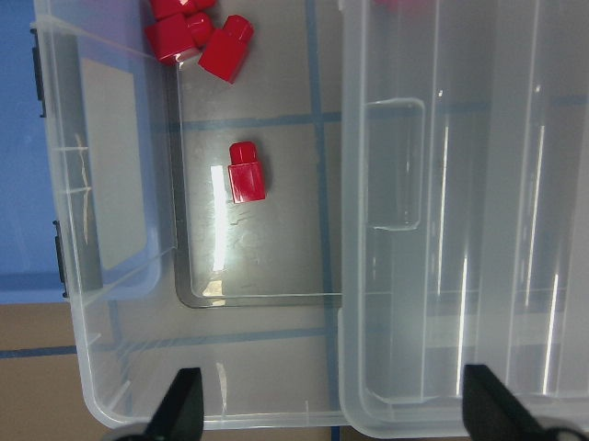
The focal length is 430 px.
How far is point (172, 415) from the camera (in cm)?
11.5
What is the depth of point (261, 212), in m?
0.45
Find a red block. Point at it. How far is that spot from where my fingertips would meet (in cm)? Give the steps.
Where the fingertips would meet: at (330, 375), depth ~ 16.0 cm
Red block: at (246, 175), depth ~ 41.0 cm
Ahead = object depth - fingertip depth = 41.0 - 16.0 = 25.0 cm
Right of the fingertips ~ -6.1 cm
Down from the fingertips ~ -10.3 cm
Total distance = sqrt(ahead**2 + right**2 + down**2) = sqrt(25.0**2 + (-6.1)**2 + (-10.3)**2) = 27.7 cm
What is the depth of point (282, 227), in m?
0.46
